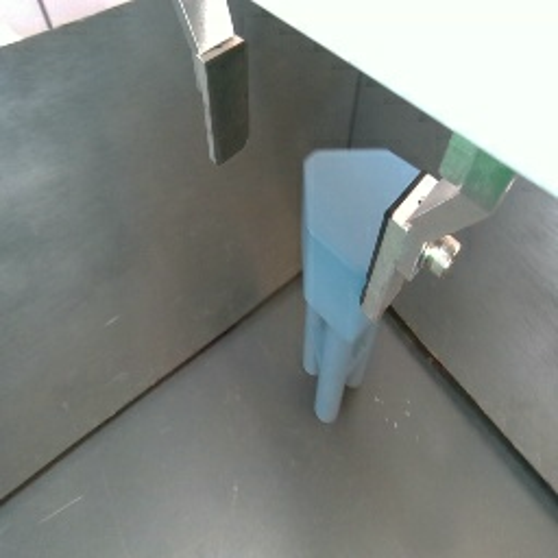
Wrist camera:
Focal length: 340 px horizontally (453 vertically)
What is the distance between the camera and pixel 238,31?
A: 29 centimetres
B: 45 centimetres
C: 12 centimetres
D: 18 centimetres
A
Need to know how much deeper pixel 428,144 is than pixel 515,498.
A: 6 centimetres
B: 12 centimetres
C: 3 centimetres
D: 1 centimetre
A
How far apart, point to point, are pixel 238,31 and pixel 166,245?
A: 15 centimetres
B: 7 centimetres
A
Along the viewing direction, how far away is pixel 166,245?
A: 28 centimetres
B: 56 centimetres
A
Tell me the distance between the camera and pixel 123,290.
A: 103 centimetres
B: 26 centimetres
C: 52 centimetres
B
